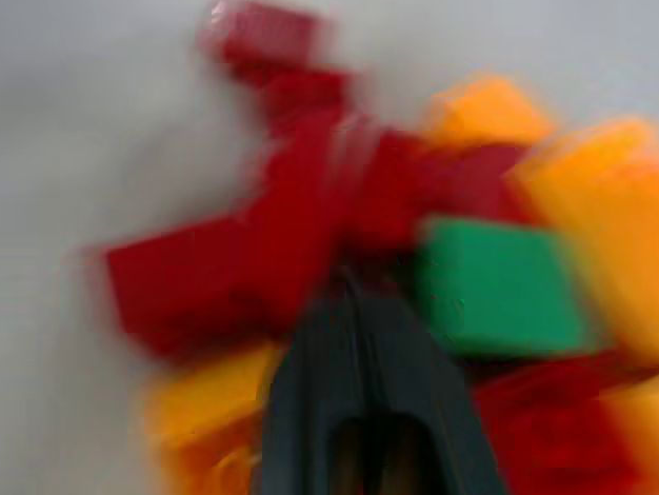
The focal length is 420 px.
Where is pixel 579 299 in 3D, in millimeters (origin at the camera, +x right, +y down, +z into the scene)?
(62, 13, 102)

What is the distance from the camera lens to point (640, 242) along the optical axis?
109mm

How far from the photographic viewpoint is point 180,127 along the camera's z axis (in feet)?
0.46

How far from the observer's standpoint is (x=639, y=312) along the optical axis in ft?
0.34

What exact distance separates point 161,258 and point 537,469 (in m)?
0.09

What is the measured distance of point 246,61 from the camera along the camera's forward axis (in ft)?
0.43

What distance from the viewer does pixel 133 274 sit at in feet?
0.30

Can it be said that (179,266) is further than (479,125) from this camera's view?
No

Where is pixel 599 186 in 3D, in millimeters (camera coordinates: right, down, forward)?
(75, -17, 115)

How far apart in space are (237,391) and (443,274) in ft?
0.18

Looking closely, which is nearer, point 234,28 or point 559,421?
point 559,421

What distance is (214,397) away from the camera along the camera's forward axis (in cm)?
8.9

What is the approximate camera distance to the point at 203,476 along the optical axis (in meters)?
0.09

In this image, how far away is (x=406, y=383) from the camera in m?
0.06

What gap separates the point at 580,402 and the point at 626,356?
0.79 inches

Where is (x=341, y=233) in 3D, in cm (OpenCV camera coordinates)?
(0.3, -0.3, 10.0)

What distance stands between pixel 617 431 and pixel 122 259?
0.12 metres

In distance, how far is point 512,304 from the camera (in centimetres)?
9.7

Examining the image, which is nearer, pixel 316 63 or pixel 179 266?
pixel 179 266
